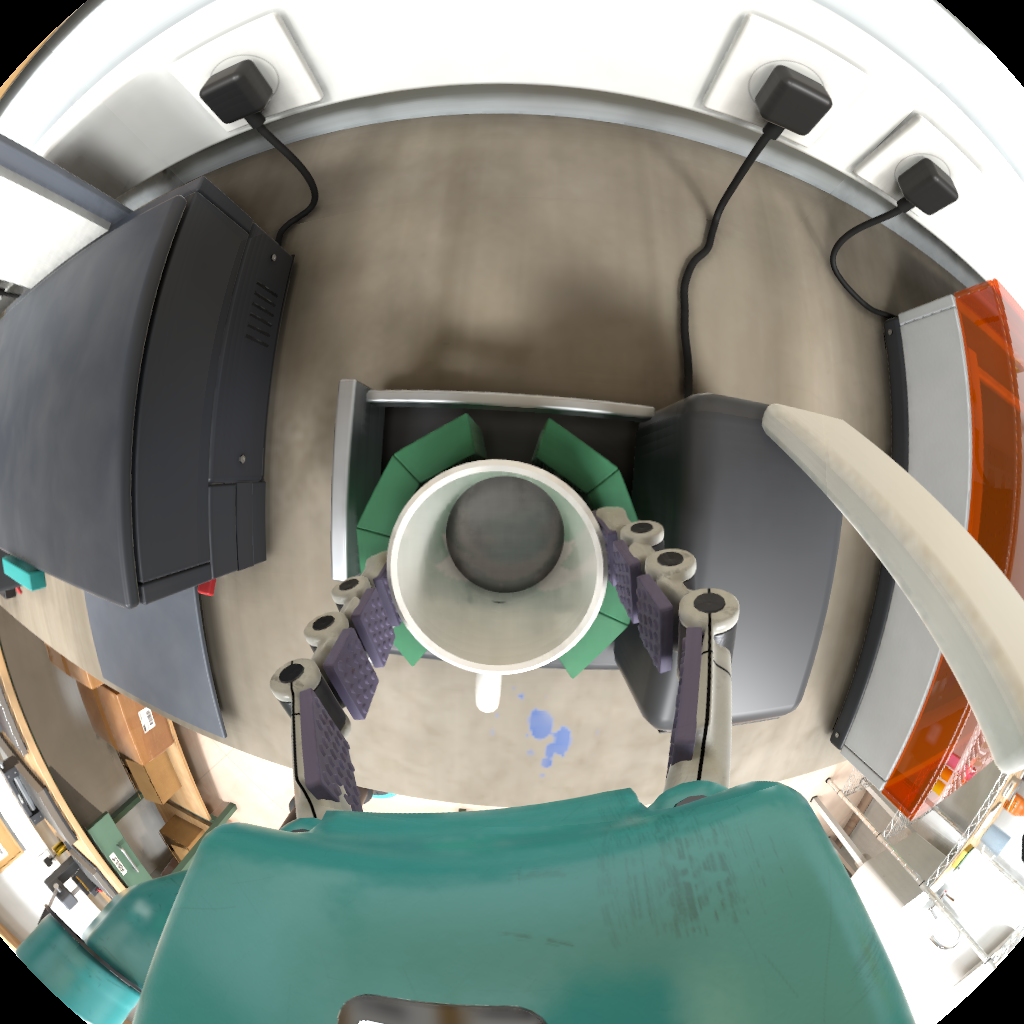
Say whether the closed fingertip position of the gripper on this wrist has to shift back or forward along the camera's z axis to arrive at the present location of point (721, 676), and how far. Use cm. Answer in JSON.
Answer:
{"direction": "back", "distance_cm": 7.7}

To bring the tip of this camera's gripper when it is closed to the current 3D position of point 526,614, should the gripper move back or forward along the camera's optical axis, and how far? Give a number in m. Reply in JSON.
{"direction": "forward", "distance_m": 0.043}

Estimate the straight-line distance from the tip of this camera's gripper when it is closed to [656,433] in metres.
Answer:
0.10

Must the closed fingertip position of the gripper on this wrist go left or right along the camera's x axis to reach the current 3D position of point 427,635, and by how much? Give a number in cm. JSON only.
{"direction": "left", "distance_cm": 2.6}

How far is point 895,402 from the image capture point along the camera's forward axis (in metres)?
0.23

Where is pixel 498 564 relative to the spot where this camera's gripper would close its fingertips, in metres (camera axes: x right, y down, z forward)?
(-0.002, 0.008, 0.082)

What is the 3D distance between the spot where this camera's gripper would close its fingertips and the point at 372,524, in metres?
0.06

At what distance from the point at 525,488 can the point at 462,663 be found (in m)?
0.11

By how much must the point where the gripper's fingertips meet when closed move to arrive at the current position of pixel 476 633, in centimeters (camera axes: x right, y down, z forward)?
(-1.0, 3.1, 2.2)

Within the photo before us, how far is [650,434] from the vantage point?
0.617 ft

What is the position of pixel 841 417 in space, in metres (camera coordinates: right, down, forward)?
(0.277, -0.079, 0.251)

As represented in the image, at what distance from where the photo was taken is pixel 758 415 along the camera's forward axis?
13.9 cm

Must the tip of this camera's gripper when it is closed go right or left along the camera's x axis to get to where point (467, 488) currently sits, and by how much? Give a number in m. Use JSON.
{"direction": "left", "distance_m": 0.019}

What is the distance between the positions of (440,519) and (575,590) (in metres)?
0.08

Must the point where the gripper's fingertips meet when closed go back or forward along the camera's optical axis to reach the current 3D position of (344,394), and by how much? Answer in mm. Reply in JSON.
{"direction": "forward", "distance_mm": 31}

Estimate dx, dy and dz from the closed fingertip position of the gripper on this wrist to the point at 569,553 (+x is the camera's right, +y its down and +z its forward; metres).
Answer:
(0.035, -0.001, 0.056)

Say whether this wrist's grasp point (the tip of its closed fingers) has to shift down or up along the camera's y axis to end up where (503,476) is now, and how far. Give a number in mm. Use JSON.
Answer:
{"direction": "up", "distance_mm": 42}

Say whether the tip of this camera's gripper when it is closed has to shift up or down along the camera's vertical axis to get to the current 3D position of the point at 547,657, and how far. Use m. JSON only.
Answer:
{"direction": "down", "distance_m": 0.031}

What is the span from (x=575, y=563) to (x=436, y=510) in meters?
0.07

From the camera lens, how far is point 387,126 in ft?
0.76
